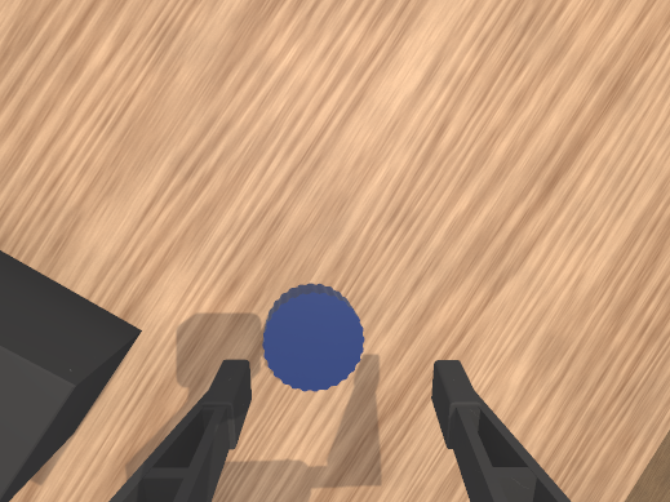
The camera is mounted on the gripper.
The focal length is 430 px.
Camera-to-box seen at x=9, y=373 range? The box seen at x=9, y=373 sits 177 mm from the camera.
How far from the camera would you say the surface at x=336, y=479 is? The surface at x=336, y=479 appears at a camera distance of 284 mm.
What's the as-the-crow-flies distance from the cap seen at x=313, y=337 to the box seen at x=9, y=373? The actual distance between the cap seen at x=313, y=337 and the box seen at x=9, y=373 is close to 135 mm.
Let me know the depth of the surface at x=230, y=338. The image puts the surface at x=230, y=338 at a depth of 267 mm.
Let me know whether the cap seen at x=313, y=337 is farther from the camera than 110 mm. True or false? True.
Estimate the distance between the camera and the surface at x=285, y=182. The estimated depth of the surface at x=285, y=182 from the camera is 261 mm.
